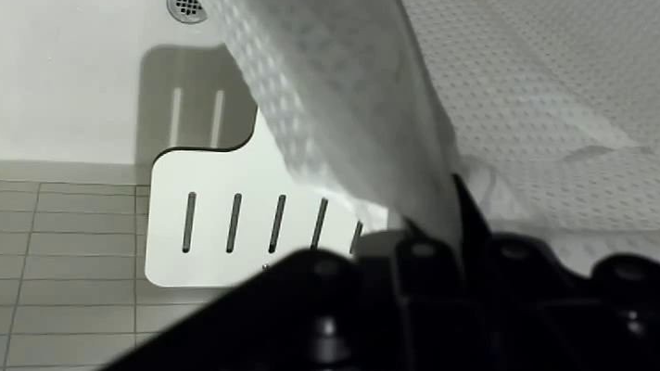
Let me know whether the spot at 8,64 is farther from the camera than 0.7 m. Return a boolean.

True

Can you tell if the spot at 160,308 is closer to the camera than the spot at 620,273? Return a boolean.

False

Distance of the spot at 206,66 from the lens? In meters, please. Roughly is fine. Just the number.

1.7

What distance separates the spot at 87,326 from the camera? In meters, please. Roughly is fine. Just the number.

1.3

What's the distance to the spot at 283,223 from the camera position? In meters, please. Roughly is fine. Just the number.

1.4

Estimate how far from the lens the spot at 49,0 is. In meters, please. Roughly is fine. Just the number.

1.5

